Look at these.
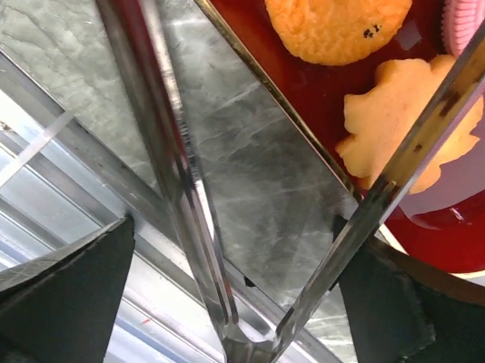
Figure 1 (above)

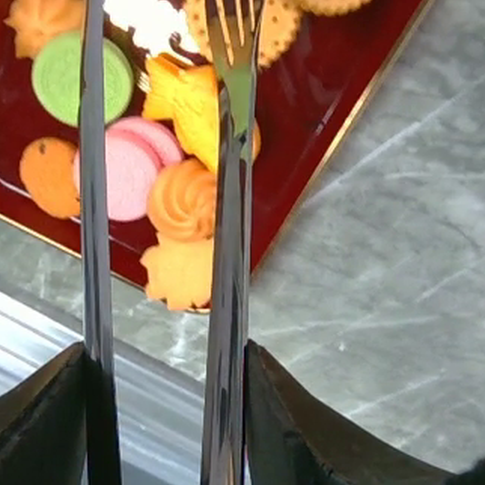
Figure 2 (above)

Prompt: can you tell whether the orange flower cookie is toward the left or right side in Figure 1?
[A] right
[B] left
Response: A

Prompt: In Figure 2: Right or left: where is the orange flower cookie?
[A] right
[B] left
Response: B

